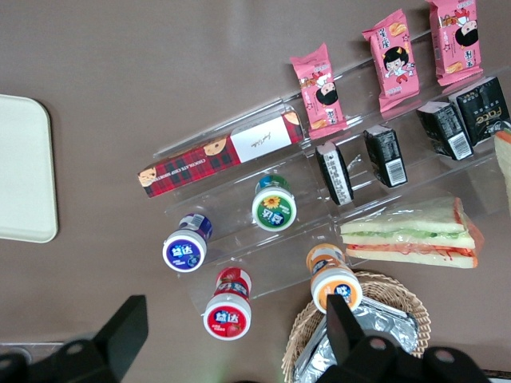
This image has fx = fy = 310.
**In the wrist camera image, what side-to-side and up-down translation aligns the tool tip with the small round cups at [227, 313]? Roughly is fine. Don't use digits.**
Twenty-seven millimetres to the left, then one hundred ten millimetres down.

**Approach-axis distance from fingertips to the small round cups at [227, 313], please. Roughly is fine. Don't use digits.**
One hundred eighty-three millimetres.

